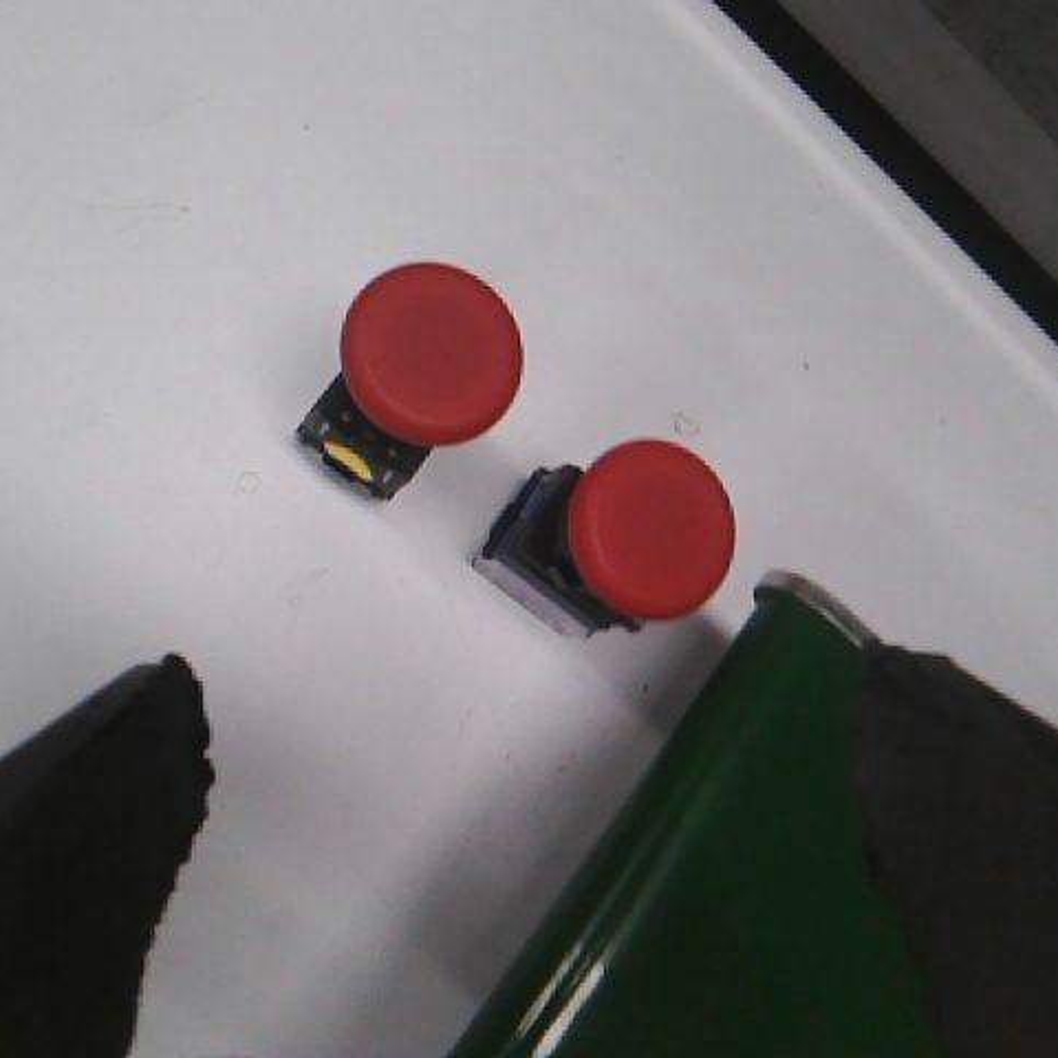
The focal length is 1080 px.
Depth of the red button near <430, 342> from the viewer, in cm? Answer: 22.4cm.
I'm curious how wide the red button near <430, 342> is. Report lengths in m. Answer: 0.038m.
